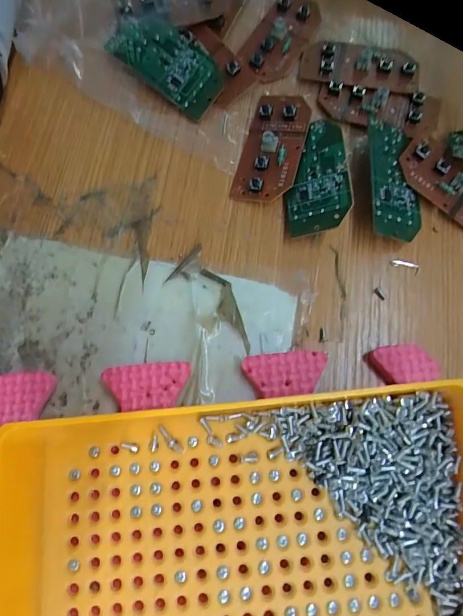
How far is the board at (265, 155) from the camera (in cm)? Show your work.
Endpoints: (289, 96), (256, 201)
Real size ~ 5.3 cm
Apparent size = sqrt((289 - 256)**2 + (201 - 96)**2) = 110 px
Focal length ~ 390 px
Depth = focal length * real size / apparent size = 390 * 5.3 / 110 = 18.8 cm
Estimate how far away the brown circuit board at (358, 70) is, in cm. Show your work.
Endpoints: (301, 60), (418, 74)
Real size ~ 6.2 cm
Apparent size = sqrt((418 - 301)**2 + (74 - 60)**2) = 118 px
Depth = focal length * real size / apparent size = 390 * 6.2 / 118 = 20.5 cm
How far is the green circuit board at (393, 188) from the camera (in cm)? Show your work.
Endpoints: (390, 124), (397, 240)
Real size ~ 5.4 cm
Apparent size = sqrt((397 - 390)**2 + (240 - 124)**2) = 116 px
Depth = focal length * real size / apparent size = 390 * 5.4 / 116 = 18.2 cm
